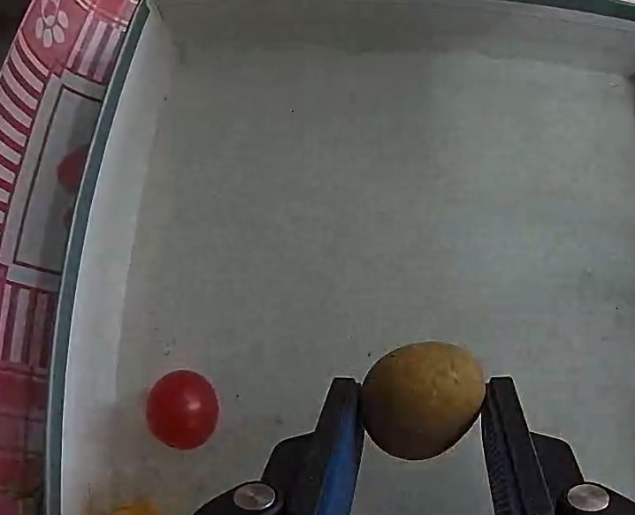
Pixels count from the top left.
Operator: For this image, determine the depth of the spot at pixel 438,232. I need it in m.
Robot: 0.160 m
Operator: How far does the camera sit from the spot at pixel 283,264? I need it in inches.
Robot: 6.4 in
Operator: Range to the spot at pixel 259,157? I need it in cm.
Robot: 17.4 cm
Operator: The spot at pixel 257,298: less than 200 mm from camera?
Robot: Yes
